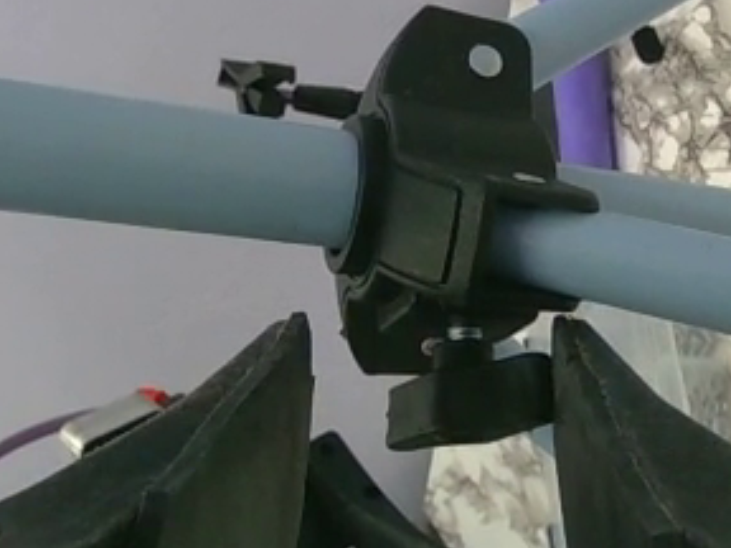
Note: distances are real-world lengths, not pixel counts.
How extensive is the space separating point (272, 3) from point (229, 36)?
0.045 meters

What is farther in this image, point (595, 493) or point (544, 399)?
point (544, 399)

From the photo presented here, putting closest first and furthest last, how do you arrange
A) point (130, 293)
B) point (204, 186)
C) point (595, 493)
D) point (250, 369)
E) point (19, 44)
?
point (595, 493) < point (250, 369) < point (204, 186) < point (19, 44) < point (130, 293)

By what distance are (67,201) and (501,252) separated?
62 millimetres

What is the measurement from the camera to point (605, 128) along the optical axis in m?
0.618

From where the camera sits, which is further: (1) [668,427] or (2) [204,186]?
(2) [204,186]

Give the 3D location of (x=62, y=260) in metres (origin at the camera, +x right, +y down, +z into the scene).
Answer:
(-0.241, -0.012, 0.825)

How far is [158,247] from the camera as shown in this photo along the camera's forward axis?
0.839 meters

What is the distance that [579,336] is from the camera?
0.427ft

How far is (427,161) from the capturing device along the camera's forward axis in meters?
0.141

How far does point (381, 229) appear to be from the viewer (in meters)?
0.145

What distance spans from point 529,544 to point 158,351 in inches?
13.76

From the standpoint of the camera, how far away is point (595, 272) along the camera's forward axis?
0.133m

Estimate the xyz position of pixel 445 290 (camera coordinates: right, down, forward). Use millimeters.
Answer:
(11, 2, 135)

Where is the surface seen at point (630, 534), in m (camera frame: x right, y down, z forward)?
(0.020, 0.019, 0.074)

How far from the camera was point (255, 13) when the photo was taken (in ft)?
2.677

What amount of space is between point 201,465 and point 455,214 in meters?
0.053

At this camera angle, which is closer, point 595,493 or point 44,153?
point 595,493

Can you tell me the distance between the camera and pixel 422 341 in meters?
0.158

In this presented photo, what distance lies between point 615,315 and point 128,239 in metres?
0.446

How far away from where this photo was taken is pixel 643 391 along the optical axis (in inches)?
4.25

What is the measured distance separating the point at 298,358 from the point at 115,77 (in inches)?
28.01

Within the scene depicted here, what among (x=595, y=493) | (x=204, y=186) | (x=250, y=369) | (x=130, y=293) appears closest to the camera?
(x=595, y=493)
